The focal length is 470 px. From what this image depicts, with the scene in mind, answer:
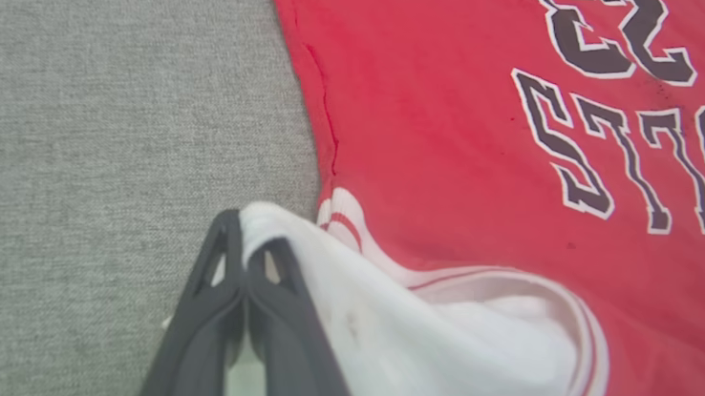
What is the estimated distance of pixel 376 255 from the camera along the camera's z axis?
0.160 m

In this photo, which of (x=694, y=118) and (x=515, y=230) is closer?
(x=515, y=230)

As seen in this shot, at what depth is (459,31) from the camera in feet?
0.752

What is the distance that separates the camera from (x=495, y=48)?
0.758 ft

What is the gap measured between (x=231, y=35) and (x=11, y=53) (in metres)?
0.083

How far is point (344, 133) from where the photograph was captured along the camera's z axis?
0.180 metres

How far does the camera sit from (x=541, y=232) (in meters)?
0.192

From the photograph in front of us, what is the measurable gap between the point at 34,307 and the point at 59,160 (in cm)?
4.8

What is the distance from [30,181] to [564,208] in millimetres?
197

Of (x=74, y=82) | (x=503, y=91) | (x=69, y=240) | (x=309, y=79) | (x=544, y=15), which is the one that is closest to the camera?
(x=69, y=240)

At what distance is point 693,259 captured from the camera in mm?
214

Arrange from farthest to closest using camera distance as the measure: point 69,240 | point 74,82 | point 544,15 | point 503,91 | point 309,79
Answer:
point 544,15 → point 503,91 → point 309,79 → point 74,82 → point 69,240

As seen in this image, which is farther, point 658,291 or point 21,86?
point 658,291

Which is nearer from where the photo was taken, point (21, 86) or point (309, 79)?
point (21, 86)

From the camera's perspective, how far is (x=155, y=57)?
0.168m

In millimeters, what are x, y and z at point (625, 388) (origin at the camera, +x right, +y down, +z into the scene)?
(91, 65, 174)

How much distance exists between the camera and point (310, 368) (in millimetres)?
69

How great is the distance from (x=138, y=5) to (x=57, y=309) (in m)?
0.124

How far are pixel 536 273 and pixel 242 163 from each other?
0.113m

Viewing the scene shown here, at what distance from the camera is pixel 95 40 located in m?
0.163

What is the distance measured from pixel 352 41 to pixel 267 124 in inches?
2.42

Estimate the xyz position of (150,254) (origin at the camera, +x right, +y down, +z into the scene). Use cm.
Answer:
(-6.3, 1.8, 13.9)

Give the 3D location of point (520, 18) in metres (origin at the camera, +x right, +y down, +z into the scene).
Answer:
(0.082, -0.090, 0.248)
